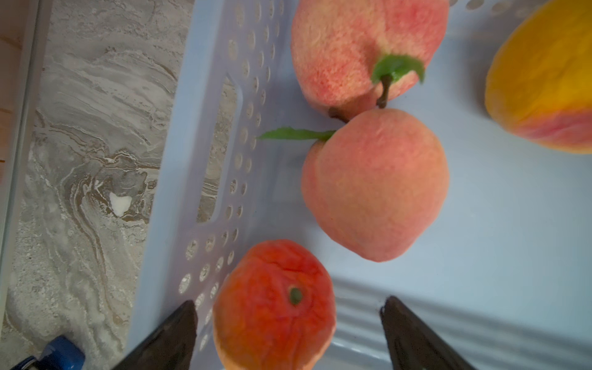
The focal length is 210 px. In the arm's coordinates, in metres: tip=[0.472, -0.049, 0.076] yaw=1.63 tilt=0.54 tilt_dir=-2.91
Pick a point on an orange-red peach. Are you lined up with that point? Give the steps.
Orange-red peach: at (275, 304)
Spot straight below the gripper: (290, 306)
Offset right in the picture ≈ -0.006 m
Offset up in the picture ≈ 0.004 m
Picture right, in the arm's axes = (cos(yaw), sin(yaw)) = (cos(1.63), sin(1.63)) = (-0.059, 0.998)
Picture up, in the arm's axes = (-sin(yaw), cos(yaw)) = (-0.998, -0.059)
Move = offset right × picture right + offset up × picture up = -0.006 × (-0.059, 0.998) + 0.004 × (-0.998, -0.059) = (-0.004, -0.006) m
Goal = tip + move = (0.472, -0.049) + (-0.004, -0.006) = (0.468, -0.055) m
Distance to move = √((-0.004)² + (-0.006)²) = 0.007 m
Lined up (within 0.02 m)? 0.007 < 0.02, so yes
